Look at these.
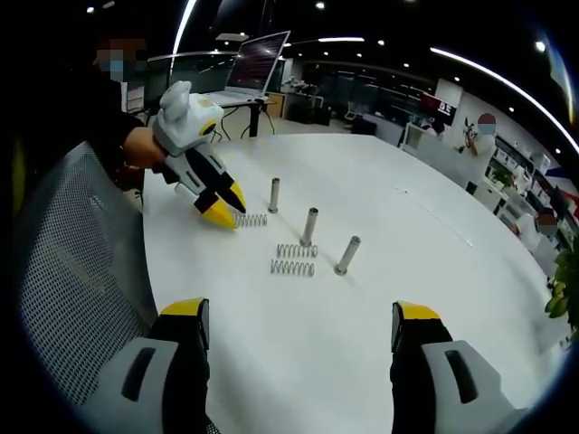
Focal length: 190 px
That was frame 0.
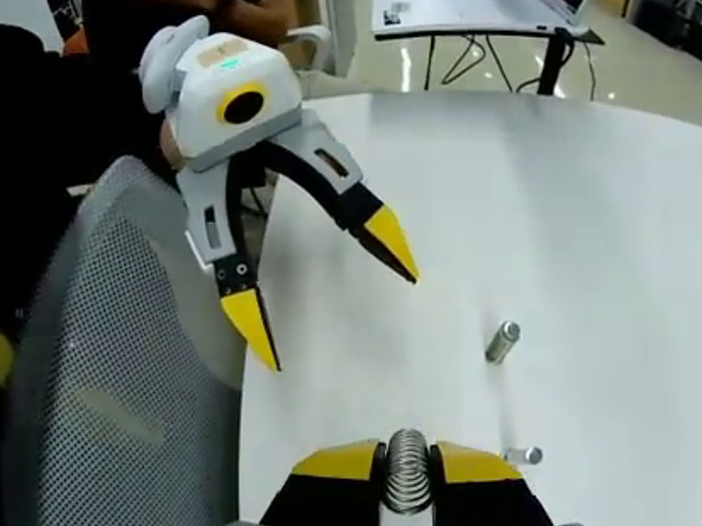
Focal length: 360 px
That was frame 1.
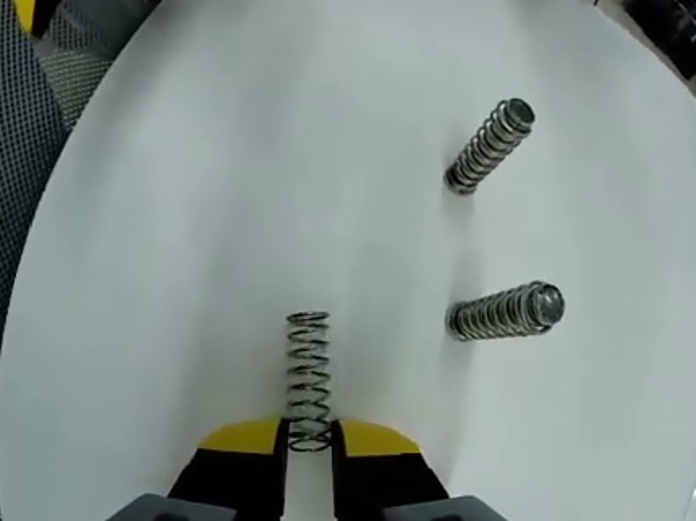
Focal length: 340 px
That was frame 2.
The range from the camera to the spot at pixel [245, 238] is 13.7 centimetres.
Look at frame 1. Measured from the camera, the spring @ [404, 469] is 10.0 centimetres away.
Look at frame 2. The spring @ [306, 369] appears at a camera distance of 12.7 centimetres.
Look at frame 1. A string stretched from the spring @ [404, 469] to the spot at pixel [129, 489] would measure 22.1 centimetres.
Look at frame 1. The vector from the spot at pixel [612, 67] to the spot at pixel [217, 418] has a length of 314.1 centimetres.
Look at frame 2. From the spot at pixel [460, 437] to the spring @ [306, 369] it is 7.4 centimetres.
